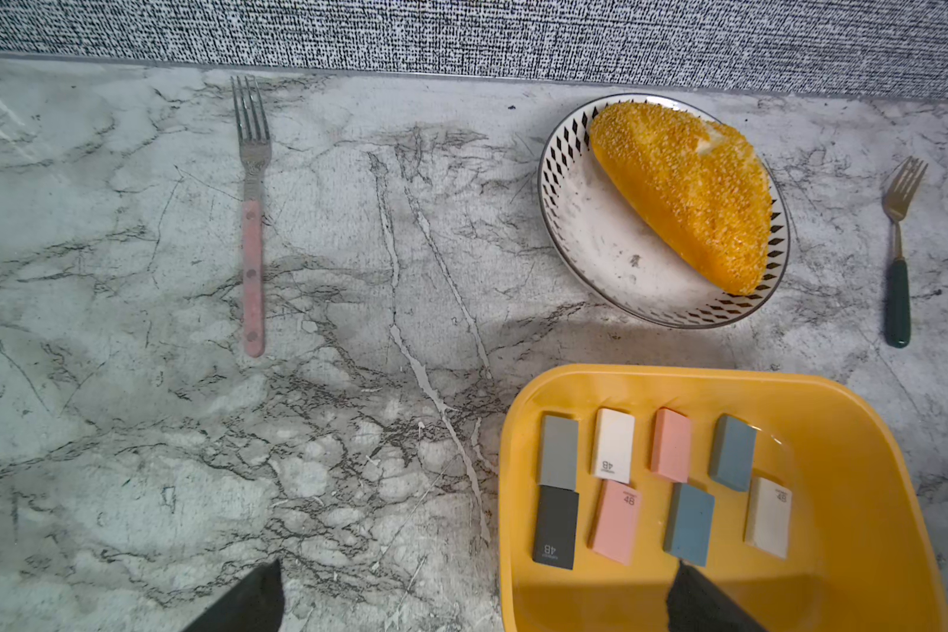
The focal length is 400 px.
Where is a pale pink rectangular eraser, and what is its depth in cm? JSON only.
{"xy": [672, 425], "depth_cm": 27.5}
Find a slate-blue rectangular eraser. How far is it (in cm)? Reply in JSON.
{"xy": [735, 437], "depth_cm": 27.8}
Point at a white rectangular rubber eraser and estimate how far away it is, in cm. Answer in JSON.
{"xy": [613, 423], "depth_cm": 27.2}
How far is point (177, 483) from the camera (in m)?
0.248
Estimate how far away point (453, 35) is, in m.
0.368
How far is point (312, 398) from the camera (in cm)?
27.1
